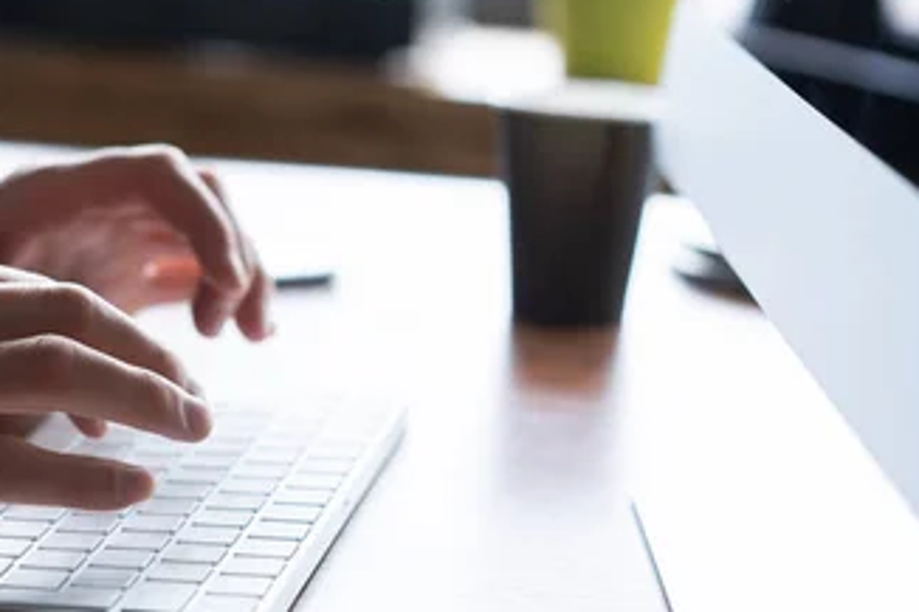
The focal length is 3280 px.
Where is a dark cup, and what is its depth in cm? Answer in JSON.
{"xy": [573, 207], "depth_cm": 131.6}
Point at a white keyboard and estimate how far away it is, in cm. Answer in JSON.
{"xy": [159, 545], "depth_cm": 97.0}
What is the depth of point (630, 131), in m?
1.30
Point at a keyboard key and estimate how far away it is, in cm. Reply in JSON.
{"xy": [57, 599], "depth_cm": 92.5}
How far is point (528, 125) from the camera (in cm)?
131.8
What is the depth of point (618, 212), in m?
1.32
